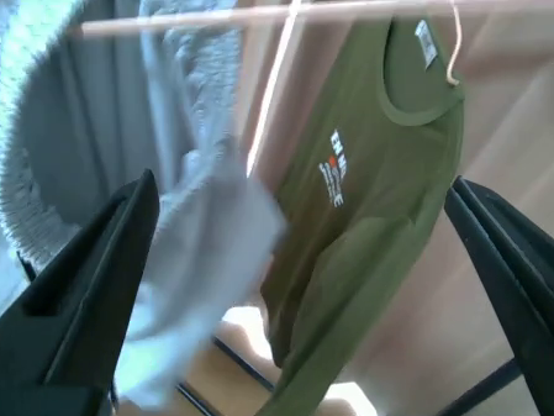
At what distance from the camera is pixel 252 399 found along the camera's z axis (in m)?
1.02

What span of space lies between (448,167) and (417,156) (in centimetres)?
4.7

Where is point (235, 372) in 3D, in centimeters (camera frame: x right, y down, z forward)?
(-11.4, 44.0, 107.4)

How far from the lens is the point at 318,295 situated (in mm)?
453

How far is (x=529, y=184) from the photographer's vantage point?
0.60 metres

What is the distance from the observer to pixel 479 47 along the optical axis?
1.739ft

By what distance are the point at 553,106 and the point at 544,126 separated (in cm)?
2.9

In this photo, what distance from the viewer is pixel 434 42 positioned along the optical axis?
0.38m

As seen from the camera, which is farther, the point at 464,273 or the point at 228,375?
the point at 228,375

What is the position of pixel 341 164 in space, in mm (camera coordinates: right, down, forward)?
(81, -55, 512)

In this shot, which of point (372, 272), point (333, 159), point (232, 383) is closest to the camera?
point (372, 272)

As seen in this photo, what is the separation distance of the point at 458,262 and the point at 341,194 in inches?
14.32

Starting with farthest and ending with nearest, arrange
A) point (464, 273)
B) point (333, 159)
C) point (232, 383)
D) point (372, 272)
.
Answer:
point (232, 383) → point (464, 273) → point (333, 159) → point (372, 272)

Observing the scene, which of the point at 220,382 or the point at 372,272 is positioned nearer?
the point at 372,272

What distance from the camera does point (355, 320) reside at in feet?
1.34

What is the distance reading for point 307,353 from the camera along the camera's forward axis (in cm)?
47.2

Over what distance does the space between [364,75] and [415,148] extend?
6.84 inches

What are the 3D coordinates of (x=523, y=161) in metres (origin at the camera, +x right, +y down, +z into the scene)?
(0.362, -0.069, 0.589)

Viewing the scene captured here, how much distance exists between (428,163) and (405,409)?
3.168 feet

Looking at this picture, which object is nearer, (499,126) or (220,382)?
(499,126)

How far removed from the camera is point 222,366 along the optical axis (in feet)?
3.56

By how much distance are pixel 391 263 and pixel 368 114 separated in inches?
7.58

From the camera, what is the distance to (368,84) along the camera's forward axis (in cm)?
48.7
